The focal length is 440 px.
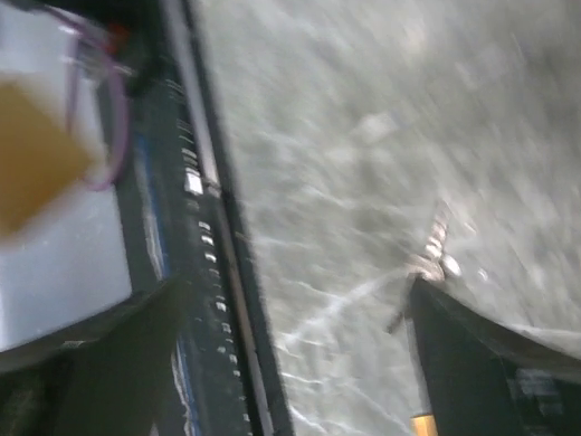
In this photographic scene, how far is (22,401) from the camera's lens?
7.0 cm

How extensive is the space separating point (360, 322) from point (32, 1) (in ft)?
1.186

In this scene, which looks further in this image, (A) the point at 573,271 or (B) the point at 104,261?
(B) the point at 104,261

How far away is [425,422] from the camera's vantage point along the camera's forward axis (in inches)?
8.06

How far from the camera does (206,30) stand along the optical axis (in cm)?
35.3

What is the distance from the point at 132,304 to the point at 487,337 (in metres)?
0.087

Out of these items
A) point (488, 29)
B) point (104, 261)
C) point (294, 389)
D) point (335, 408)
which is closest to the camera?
point (488, 29)

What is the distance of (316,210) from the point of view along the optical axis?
0.891 feet

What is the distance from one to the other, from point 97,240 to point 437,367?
0.410 m

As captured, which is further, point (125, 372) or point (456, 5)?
point (456, 5)

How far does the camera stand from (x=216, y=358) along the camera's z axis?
0.326 metres

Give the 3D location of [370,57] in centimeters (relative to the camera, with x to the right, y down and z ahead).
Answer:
(4.6, -9.1, 25.1)

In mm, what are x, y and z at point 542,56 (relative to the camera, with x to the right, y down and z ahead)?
(112, -72, 191)

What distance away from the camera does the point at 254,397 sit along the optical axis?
0.309m

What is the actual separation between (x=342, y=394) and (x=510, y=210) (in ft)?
0.458

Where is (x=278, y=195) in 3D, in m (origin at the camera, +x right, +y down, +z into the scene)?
(-0.008, -0.015, 0.294)

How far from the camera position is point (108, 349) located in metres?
0.099

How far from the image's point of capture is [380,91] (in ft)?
0.805

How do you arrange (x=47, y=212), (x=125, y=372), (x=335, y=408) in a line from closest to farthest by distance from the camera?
(x=125, y=372), (x=47, y=212), (x=335, y=408)

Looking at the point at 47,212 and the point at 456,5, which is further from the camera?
the point at 456,5

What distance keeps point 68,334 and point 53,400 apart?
0.062ft

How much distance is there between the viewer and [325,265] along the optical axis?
0.871ft

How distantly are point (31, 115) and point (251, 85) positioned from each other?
0.180 meters
